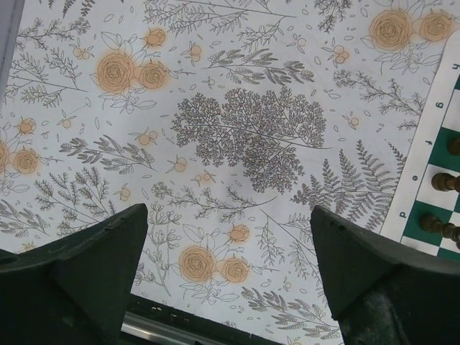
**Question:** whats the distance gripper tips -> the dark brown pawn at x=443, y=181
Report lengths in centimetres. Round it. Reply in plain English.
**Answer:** Around 23 centimetres to the dark brown pawn at x=443, y=181.

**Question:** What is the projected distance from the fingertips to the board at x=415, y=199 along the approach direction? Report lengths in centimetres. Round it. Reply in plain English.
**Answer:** 8 centimetres more.

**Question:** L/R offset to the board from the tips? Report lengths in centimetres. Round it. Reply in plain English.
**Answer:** Approximately 18 centimetres right.

